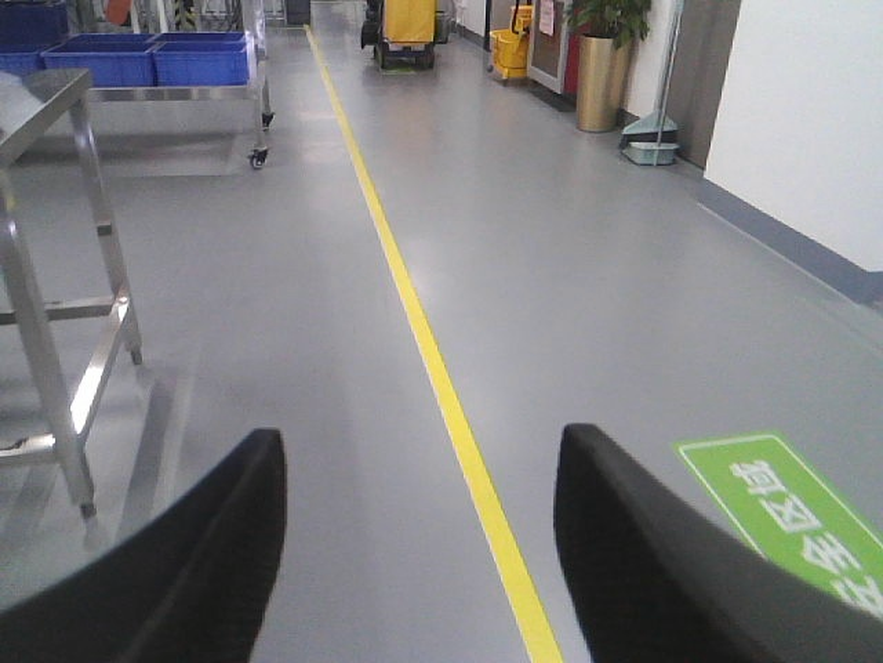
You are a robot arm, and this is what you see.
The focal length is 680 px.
Operator: Hey, quick question: would the gold cylindrical planter be narrow enough for the gripper if the fingers open to 10 centimeters? Return a boolean.
Robot: false
Operator: Should the gold cylindrical planter be slid right or left to be centred horizontally, assuming the camera doesn't move?
Robot: left
Operator: Imagine sliding the gold cylindrical planter seen at x=602, y=62 to where the potted plant seen at x=609, y=26 is: how far left/right, up/down and forward/back does it go, by the camera's axes? Use centimetres.
Robot: 3.4 centimeters to the right; 20.1 centimeters up; 1.7 centimeters back
